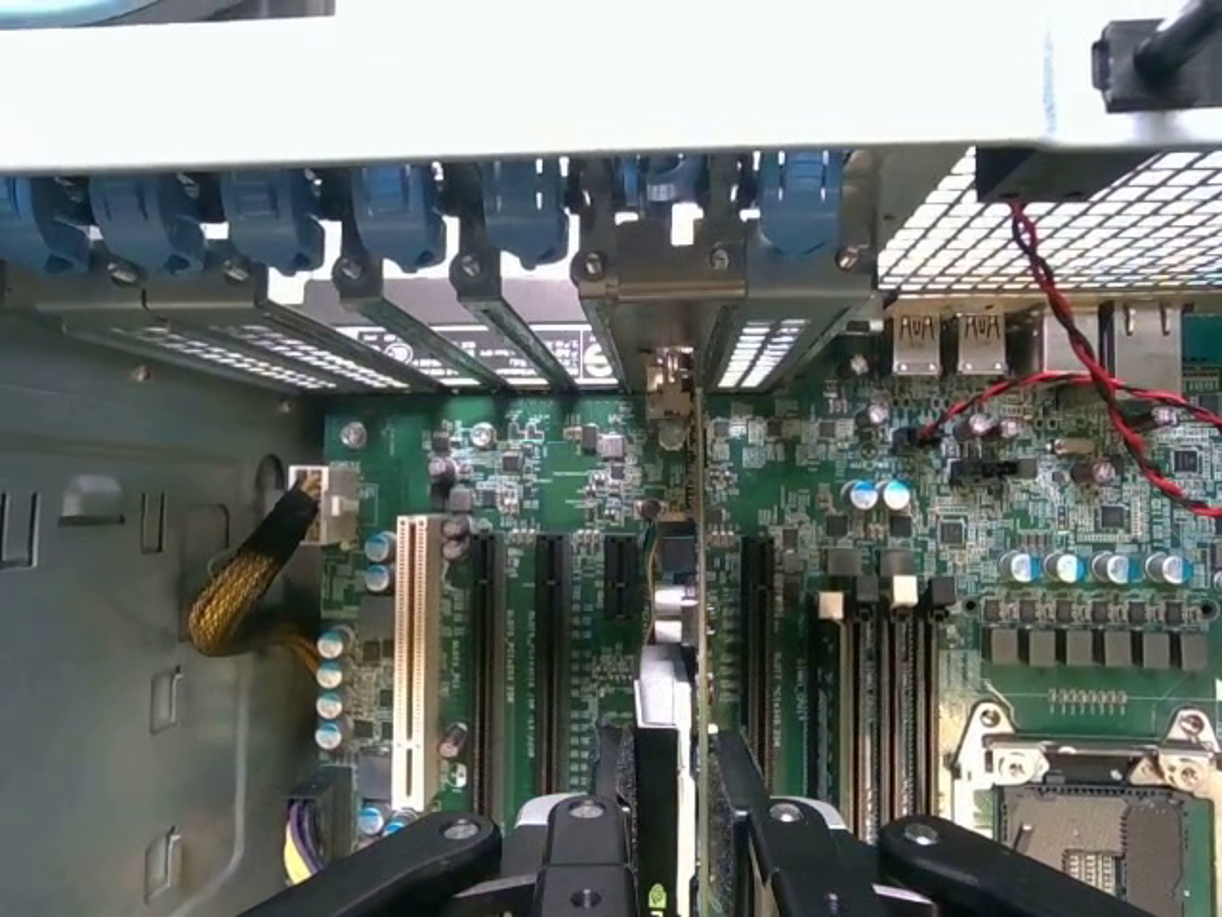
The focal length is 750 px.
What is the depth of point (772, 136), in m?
0.079
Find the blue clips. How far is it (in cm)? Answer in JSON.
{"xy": [403, 213], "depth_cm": 11.2}
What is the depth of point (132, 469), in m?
0.164
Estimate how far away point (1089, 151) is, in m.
0.079
